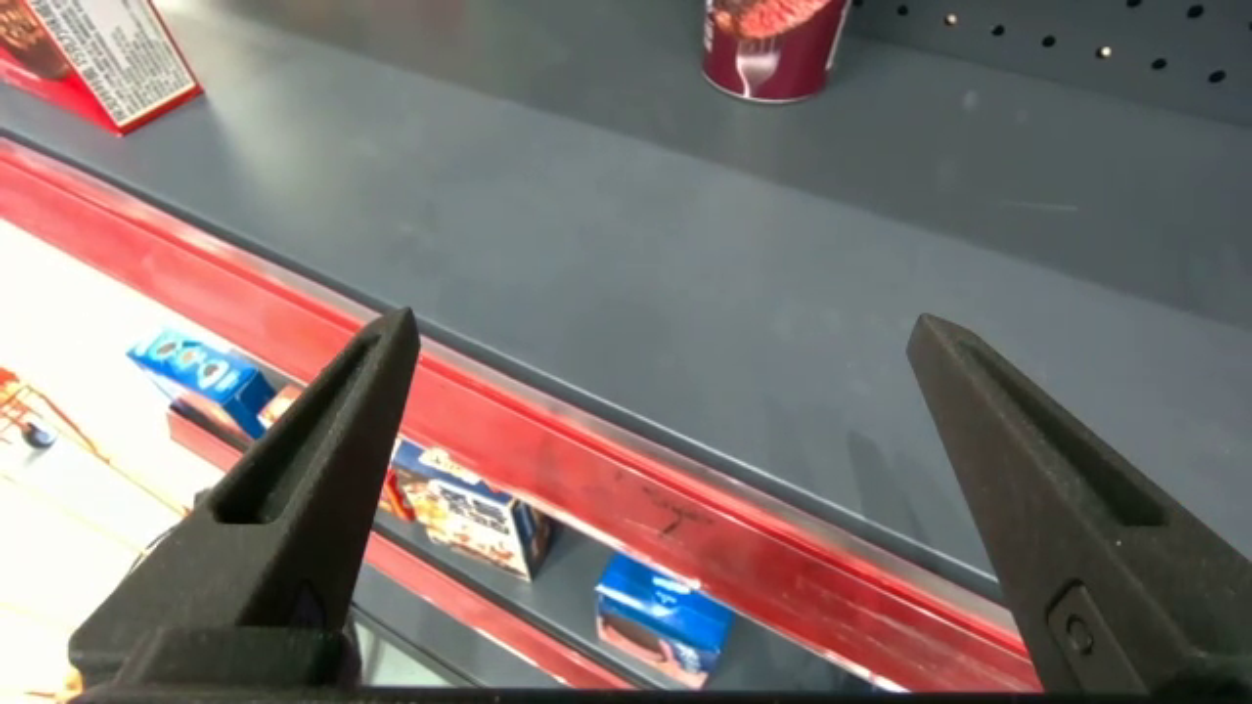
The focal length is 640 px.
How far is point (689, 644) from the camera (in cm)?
45.3
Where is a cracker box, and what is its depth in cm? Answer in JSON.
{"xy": [89, 51], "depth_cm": 29.0}
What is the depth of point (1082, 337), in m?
0.25
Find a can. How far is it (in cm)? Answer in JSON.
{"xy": [771, 38], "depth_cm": 32.1}
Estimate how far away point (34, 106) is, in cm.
33.6
